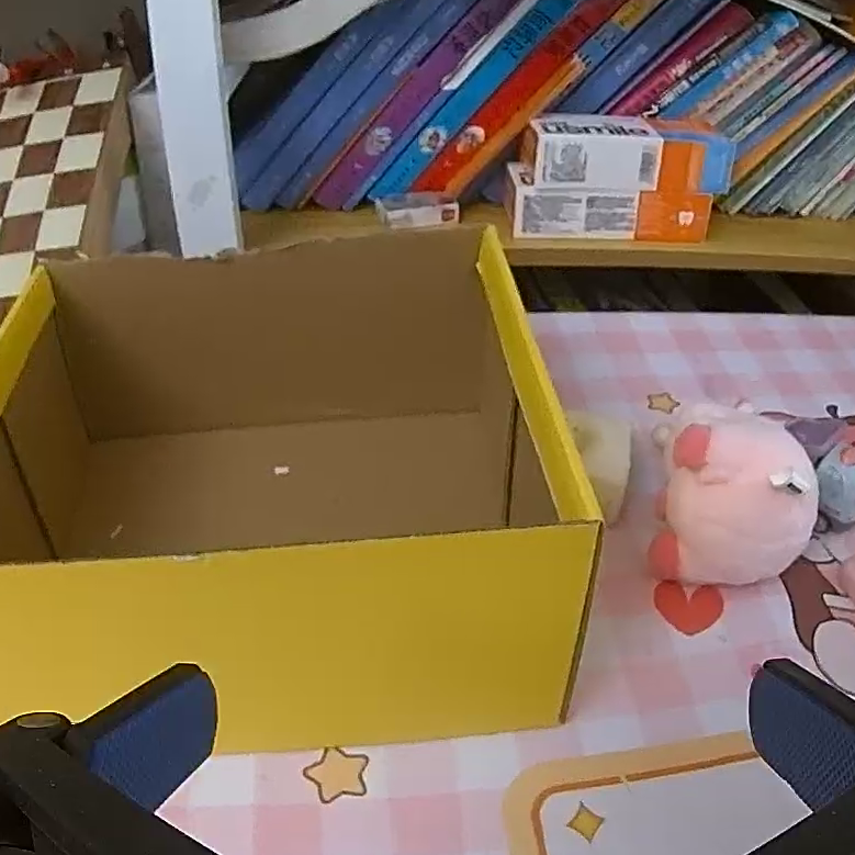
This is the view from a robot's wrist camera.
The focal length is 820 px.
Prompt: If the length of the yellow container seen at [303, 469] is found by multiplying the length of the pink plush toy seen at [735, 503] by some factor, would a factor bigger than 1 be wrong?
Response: no

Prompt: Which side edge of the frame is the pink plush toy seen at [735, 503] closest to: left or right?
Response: right

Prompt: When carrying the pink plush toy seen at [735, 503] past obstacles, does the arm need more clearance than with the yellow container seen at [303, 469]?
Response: no

